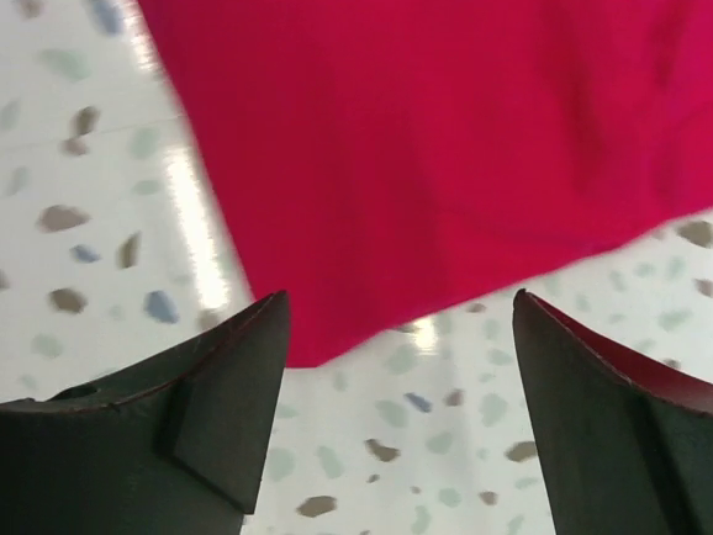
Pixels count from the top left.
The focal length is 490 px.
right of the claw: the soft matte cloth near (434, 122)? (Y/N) Y
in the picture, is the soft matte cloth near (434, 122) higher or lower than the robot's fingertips higher
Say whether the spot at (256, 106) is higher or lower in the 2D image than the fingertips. higher
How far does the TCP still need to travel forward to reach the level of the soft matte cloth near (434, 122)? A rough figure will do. 0.11 m
